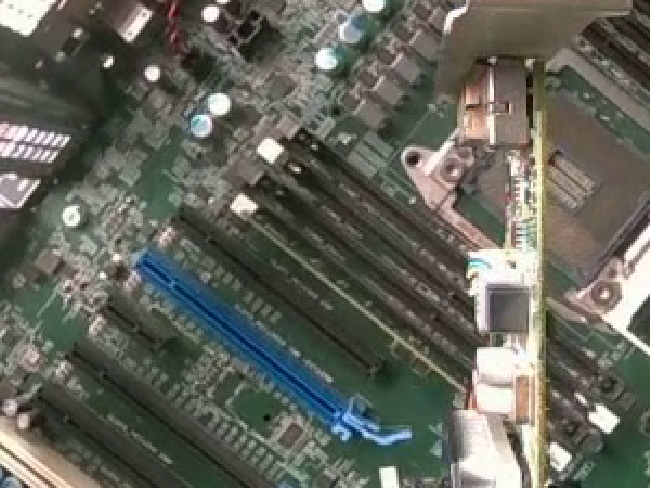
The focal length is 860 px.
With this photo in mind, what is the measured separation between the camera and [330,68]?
0.992 feet

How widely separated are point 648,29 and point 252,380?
190 millimetres

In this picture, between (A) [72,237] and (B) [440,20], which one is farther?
(A) [72,237]

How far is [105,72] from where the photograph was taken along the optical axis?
0.31m

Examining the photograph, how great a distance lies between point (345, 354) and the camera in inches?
11.93

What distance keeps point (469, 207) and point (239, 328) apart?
9.2 centimetres

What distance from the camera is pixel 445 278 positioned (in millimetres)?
303

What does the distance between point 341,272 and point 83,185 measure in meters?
0.10

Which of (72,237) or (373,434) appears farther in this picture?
(72,237)

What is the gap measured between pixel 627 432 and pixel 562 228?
7.9cm

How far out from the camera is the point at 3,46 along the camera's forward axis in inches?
10.71

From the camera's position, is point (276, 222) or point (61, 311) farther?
point (61, 311)

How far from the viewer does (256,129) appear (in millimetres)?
312

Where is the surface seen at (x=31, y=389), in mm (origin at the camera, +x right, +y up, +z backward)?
(-104, -52, -322)

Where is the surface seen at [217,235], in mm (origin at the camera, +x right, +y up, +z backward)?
(-36, 3, -306)

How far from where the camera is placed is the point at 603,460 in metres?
0.30

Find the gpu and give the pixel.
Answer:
[531,311]

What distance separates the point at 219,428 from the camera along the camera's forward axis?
0.32 meters
